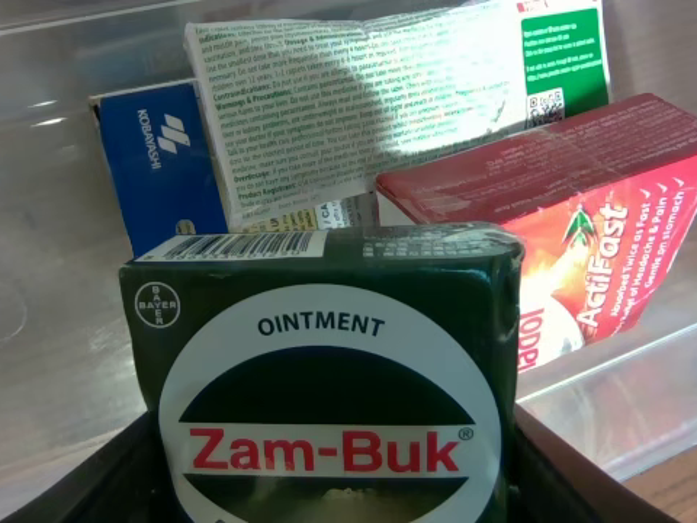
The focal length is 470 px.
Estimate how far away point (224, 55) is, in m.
0.109
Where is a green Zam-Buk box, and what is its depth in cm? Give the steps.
Pixel: (325, 339)
Endpoints: (137, 373), (514, 373)
Apparent size = 514 - 137 = 377 px
Physical size ≈ 5.9 cm
Depth = focal length × physical size / apparent size = 470 × 5.9 / 377 = 7.4 cm
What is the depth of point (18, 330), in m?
0.164
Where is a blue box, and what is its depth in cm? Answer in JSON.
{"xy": [148, 118], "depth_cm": 13.2}
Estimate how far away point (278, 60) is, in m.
0.112
